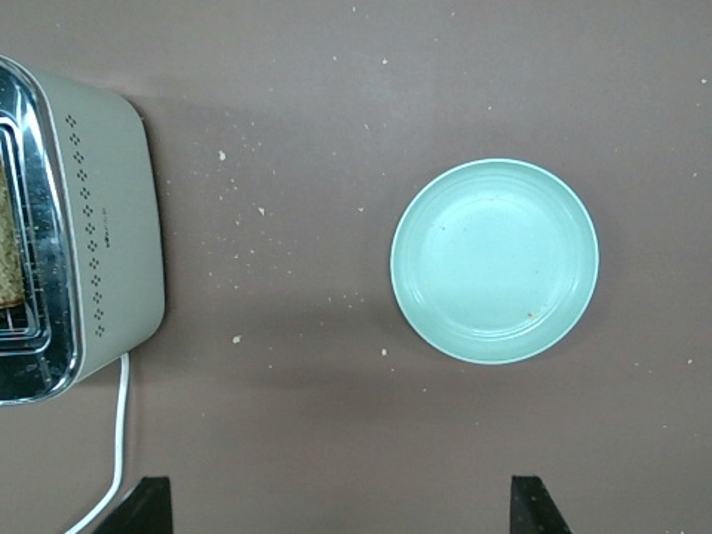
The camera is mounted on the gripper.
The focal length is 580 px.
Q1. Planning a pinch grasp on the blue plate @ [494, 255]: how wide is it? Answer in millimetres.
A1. about 198 millimetres

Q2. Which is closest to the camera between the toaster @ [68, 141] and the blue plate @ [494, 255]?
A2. the toaster

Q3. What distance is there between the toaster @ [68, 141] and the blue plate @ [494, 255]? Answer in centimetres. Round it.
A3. about 38 centimetres

